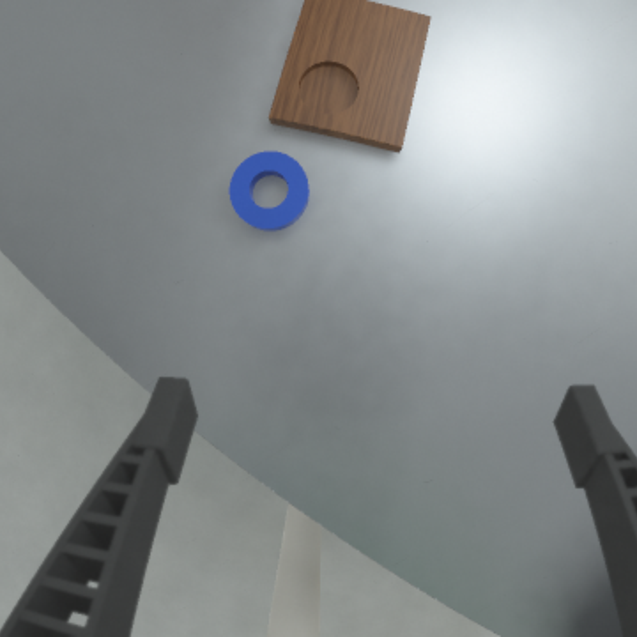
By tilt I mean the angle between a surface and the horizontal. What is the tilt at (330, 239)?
approximately 0°
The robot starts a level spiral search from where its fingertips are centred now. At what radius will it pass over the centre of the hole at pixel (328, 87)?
approximately 0.201 m
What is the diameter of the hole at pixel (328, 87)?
approximately 0.051 m
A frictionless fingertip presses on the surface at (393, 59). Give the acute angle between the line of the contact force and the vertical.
approximately 0°
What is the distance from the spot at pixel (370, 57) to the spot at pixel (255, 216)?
approximately 0.173 m
